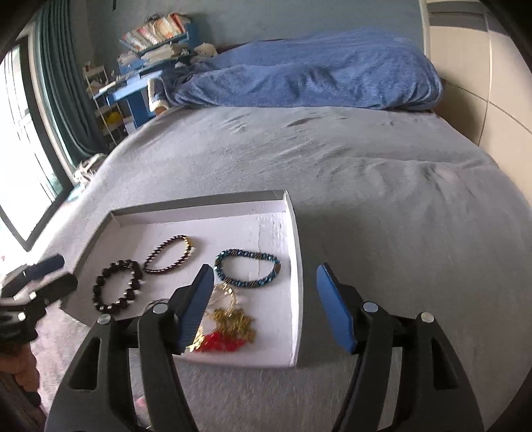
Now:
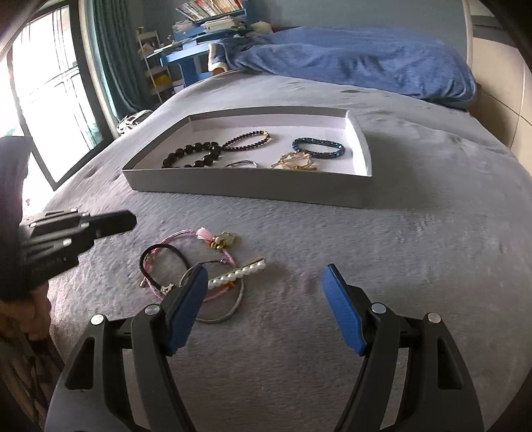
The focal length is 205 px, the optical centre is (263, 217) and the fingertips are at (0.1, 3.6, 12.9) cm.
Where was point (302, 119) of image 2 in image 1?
[231, 208]
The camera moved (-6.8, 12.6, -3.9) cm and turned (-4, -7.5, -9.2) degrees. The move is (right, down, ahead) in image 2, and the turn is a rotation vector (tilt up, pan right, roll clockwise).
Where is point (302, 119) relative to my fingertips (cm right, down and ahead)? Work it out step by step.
Same point in image 1: (231, 208)
Lens distortion: too large to triangulate
Depth: about 30.1 cm
Right of the camera: about 6.4 cm
Down from the camera: about -15.9 cm
From the fingertips = (right, down, depth) - fingertips = (6.4, -15.9, 30.1) - (0.1, 3.6, 12.9) = (6.3, -19.5, 17.2) cm
Between the fingers? no
